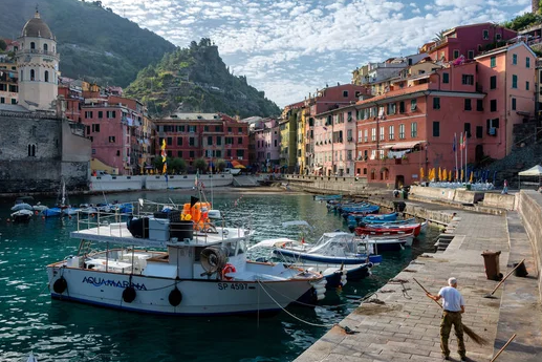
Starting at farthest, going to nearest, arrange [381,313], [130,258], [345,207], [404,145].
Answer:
[404,145], [345,207], [130,258], [381,313]

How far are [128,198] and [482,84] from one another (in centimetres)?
5300

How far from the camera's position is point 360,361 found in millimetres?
9797

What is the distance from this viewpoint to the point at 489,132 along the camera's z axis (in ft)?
194

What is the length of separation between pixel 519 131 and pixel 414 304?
170ft

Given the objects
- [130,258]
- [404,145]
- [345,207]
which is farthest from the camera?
[404,145]

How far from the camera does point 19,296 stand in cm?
2110

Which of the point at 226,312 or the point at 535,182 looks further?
the point at 535,182

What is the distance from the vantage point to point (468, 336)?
11.2 meters

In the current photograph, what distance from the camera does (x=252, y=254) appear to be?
29565 millimetres

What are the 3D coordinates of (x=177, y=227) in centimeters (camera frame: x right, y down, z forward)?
(-355, 175, 1781)

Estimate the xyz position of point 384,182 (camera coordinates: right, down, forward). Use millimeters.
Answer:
(15413, 135, 63671)

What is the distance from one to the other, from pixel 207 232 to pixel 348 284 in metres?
8.02

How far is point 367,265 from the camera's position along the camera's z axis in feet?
76.9

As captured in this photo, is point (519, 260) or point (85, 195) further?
point (85, 195)

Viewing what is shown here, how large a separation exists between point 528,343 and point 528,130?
5464 centimetres

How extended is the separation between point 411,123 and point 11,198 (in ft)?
194

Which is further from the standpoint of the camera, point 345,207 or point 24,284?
point 345,207

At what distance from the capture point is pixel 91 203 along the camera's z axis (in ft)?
210

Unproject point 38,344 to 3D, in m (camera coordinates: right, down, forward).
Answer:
(-7.80, 5.48, 15.73)

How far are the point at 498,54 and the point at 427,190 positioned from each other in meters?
21.2

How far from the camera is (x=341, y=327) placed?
1198 cm

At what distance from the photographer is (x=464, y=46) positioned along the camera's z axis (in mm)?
71015
